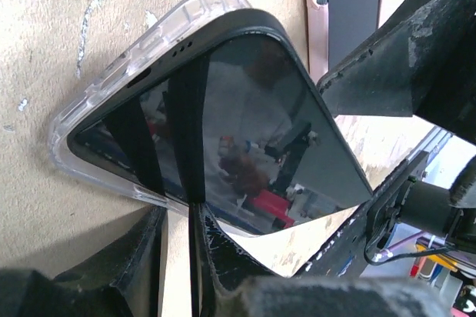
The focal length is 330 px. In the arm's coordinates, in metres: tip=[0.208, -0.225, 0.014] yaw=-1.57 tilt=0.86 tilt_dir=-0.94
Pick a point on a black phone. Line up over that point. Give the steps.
Black phone: pixel (274, 163)
Spot straight below the gripper: (179, 210)
Gap right in the image ≈ 0.020 m
Gap up in the image ≈ 0.028 m
Image right, in the arm's axes = (cos(yaw), sin(yaw)) = (cos(-1.57), sin(-1.57)) = (0.001, -1.000)
Image up, in the arm's axes = (-sin(yaw), cos(yaw)) = (1.000, 0.001)
Move = gap right * image right + gap up * image up = 0.020 * (0.001, -1.000) + 0.028 * (1.000, 0.001) = (0.028, -0.020) m
Goal = tip + move = (0.208, -0.225) + (0.028, -0.020) = (0.236, -0.245) m
Distance to move = sqrt(0.028^2 + (-0.020)^2) = 0.034 m
Already lined up (within 0.02 m)? 0.034 >= 0.02, so no
